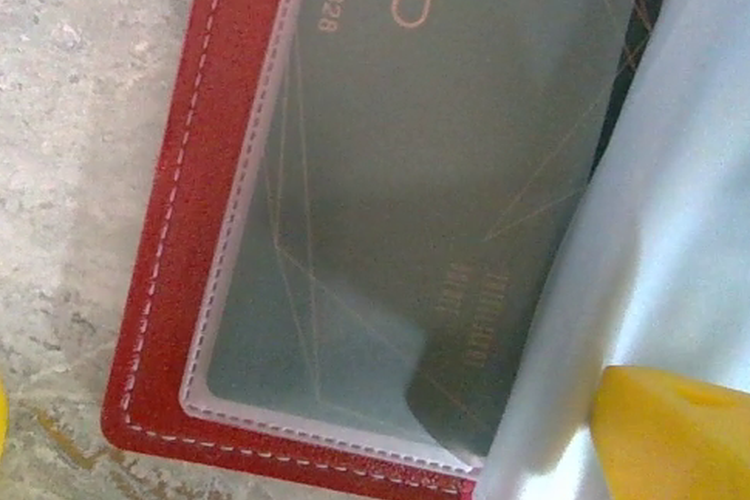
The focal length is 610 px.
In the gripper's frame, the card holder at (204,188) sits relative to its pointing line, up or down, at three centimetres up.
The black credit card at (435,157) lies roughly four centimetres from the fingertips.
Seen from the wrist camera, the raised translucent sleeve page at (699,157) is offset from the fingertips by six centimetres to the right.
